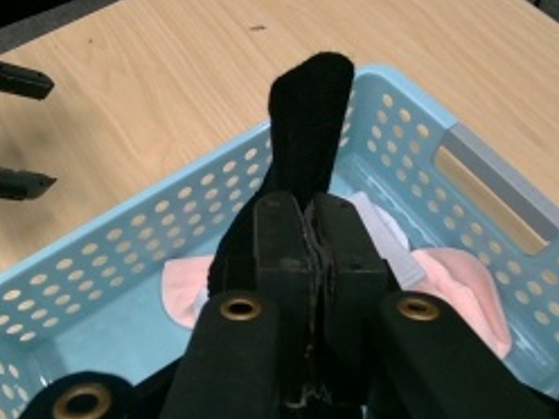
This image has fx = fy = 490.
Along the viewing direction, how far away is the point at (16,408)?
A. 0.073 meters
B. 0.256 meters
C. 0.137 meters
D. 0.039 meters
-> B. 0.256 meters
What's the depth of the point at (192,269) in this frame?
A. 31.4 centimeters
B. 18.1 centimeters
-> A. 31.4 centimeters
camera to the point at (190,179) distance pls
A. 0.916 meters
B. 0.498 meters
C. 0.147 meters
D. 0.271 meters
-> D. 0.271 meters
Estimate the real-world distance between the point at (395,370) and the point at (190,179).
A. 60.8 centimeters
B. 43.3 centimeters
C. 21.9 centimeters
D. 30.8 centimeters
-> C. 21.9 centimeters
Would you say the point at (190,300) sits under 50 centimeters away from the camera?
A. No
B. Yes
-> B. Yes
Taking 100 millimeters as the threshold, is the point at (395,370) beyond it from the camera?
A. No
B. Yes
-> A. No
